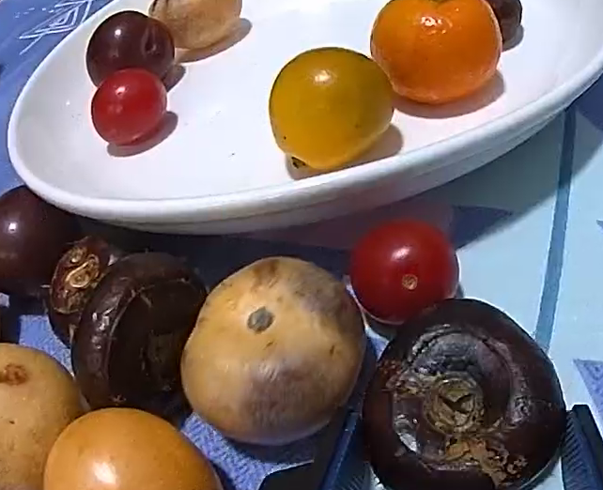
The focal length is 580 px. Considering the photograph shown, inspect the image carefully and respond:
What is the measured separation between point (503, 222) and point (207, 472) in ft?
0.360

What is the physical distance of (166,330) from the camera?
135mm

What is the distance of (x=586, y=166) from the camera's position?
0.566 feet

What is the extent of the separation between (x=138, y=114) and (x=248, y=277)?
4.26 inches

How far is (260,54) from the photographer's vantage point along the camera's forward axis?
0.260 metres

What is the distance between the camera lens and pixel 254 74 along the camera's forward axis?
0.248 m

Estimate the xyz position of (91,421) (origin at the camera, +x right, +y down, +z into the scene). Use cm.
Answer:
(-4.6, 3.5, 11.3)

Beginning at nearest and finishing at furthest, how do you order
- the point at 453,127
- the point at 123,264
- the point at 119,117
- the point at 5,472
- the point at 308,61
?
the point at 5,472 → the point at 123,264 → the point at 308,61 → the point at 453,127 → the point at 119,117

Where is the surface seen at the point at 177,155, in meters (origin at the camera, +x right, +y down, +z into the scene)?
(-0.048, -0.033, 0.215)

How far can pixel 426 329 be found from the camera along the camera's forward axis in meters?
0.118

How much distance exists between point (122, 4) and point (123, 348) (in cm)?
23.4

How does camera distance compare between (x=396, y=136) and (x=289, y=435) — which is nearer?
(x=289, y=435)

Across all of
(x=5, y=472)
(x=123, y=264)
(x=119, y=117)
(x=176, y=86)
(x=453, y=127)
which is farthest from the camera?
(x=176, y=86)

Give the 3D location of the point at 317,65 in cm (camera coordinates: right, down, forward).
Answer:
(0.3, -5.2, 16.4)

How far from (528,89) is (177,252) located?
5.23 inches

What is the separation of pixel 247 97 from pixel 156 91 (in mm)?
39

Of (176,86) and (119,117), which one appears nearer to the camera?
(119,117)

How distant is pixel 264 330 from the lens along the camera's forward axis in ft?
0.402

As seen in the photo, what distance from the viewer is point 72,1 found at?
46.0cm

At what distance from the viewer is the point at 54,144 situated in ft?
0.718

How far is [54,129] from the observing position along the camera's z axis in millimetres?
229
